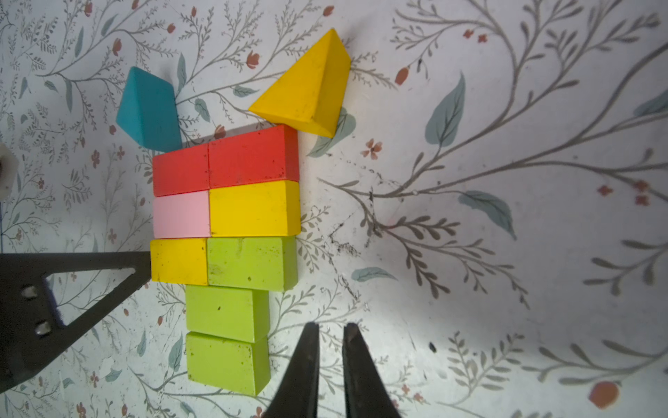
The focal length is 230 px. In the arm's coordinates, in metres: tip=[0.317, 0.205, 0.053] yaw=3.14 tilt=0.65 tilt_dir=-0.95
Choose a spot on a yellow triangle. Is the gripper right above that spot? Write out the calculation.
Yellow triangle: at (307, 86)
Where the gripper would land: (361, 306)
Offset right in the picture ≈ -0.015 m
Offset up in the picture ≈ 0.104 m
Picture right, in the arm's axes = (cos(yaw), sin(yaw)) = (cos(3.14), sin(3.14)) = (-1.000, 0.002)
Picture up, in the arm's axes = (-sin(yaw), cos(yaw)) = (-0.002, -1.000)
Move = offset right × picture right + offset up × picture up = -0.015 × (-1.000, 0.002) + 0.104 × (-0.002, -1.000) = (0.015, -0.104) m
New position = tip + move = (0.317, 0.205) + (0.015, -0.104) = (0.332, 0.101) m
Length of the move = √(0.015² + (-0.104)²) = 0.105 m
Lined up (within 0.02 m)? 0.105 ≥ 0.02, so no
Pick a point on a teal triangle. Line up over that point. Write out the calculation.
Teal triangle: at (148, 108)
Where the gripper would land: (361, 306)
Offset right in the picture ≈ -0.150 m
Offset up in the picture ≈ 0.120 m
Picture right, in the arm's axes = (cos(yaw), sin(yaw)) = (cos(3.14), sin(3.14)) = (-1.000, 0.002)
Picture up, in the arm's axes = (-sin(yaw), cos(yaw)) = (-0.002, -1.000)
Move = offset right × picture right + offset up × picture up = -0.150 × (-1.000, 0.002) + 0.120 × (-0.002, -1.000) = (0.150, -0.120) m
New position = tip + move = (0.317, 0.205) + (0.150, -0.120) = (0.467, 0.085) m
Length of the move = √(0.150² + (-0.120)²) = 0.192 m
Lined up before moving (within 0.02 m)? 0.192 ≥ 0.02, so no
